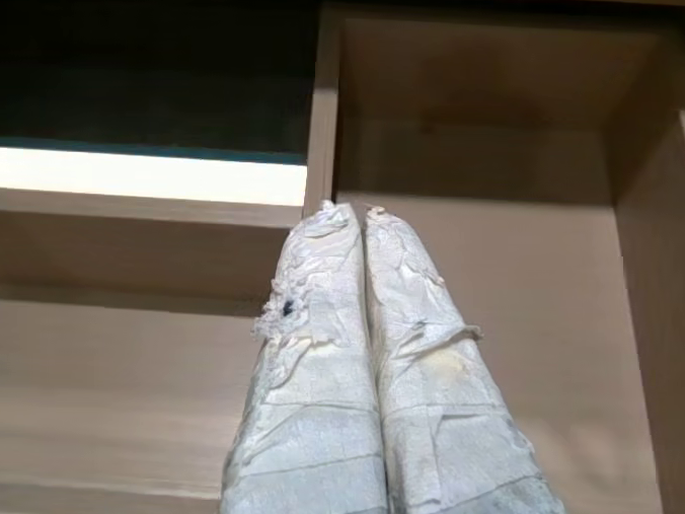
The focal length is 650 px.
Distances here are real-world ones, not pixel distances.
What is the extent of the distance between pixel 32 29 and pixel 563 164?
1.829ft

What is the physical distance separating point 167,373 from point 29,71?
1.258ft

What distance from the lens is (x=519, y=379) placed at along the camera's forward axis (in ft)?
1.674

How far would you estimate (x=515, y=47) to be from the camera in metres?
0.541

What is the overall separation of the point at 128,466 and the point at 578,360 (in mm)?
348

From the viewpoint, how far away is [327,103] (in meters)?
0.472

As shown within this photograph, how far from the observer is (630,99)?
22.35 inches

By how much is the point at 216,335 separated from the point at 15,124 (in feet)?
1.043

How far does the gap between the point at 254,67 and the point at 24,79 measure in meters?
0.237

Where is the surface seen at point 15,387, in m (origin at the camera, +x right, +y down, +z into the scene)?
(-0.248, 0.099, 0.480)

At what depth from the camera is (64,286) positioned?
0.520m

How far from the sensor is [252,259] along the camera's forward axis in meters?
0.475

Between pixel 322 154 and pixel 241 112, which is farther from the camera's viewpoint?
pixel 241 112

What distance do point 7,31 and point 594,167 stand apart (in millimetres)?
607

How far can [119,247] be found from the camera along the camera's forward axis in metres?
0.466

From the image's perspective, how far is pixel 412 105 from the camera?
1.984 feet

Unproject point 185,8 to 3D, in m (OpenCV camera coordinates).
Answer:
(-0.173, -0.273, 0.716)

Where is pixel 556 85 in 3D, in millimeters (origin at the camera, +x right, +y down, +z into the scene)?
(182, -146, 576)

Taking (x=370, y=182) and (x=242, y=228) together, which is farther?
(x=370, y=182)

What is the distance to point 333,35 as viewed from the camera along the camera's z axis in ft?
1.657
